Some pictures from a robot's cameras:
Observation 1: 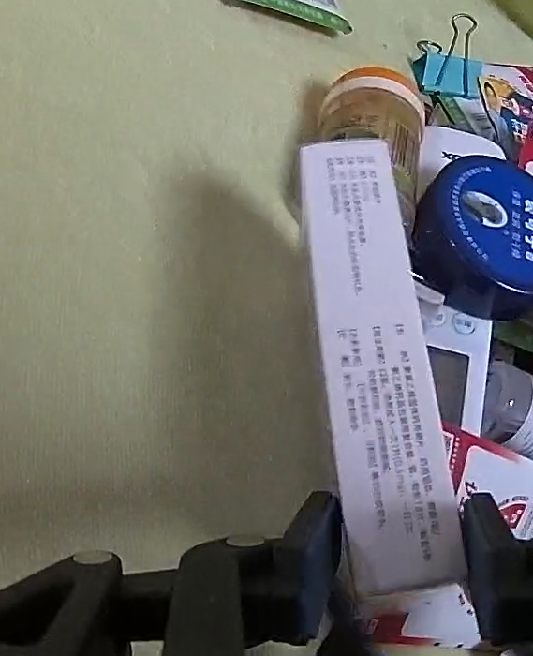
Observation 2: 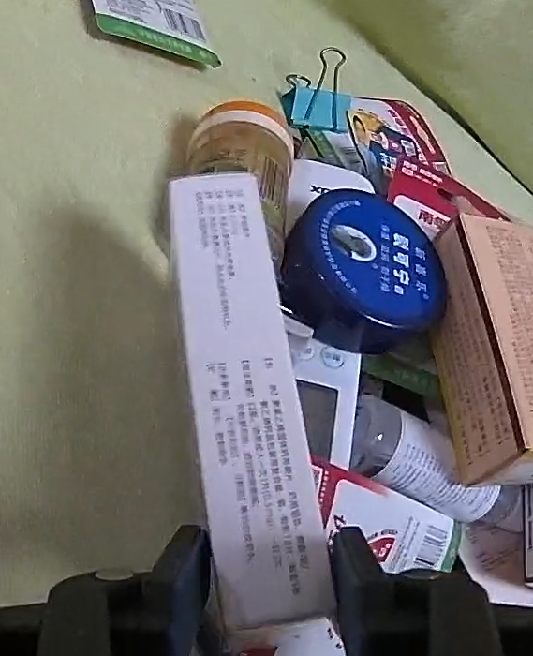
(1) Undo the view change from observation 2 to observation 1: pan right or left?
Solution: right
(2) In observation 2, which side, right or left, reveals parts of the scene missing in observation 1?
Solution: right
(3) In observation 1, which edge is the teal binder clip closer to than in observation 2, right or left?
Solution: right
